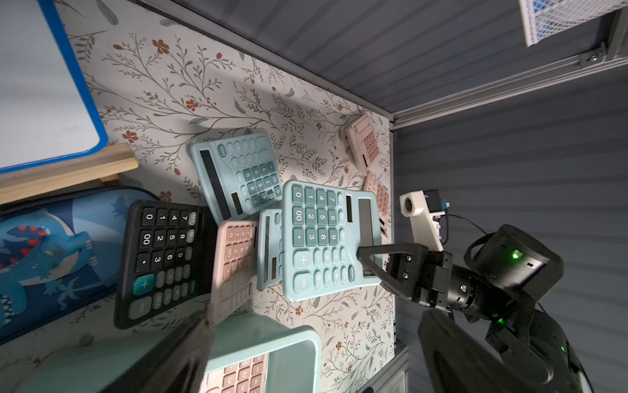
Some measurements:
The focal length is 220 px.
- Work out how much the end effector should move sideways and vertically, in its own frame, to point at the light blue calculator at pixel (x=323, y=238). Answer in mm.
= 11 to the right / 59 down
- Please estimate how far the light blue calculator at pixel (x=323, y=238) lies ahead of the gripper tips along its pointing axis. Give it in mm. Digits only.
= 132
